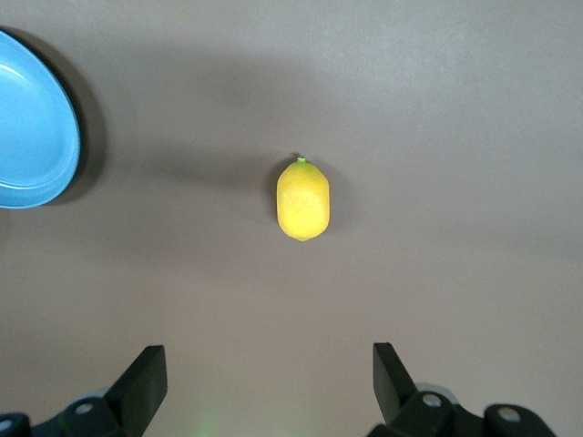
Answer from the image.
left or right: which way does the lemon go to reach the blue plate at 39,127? left
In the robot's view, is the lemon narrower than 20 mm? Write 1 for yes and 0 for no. 0
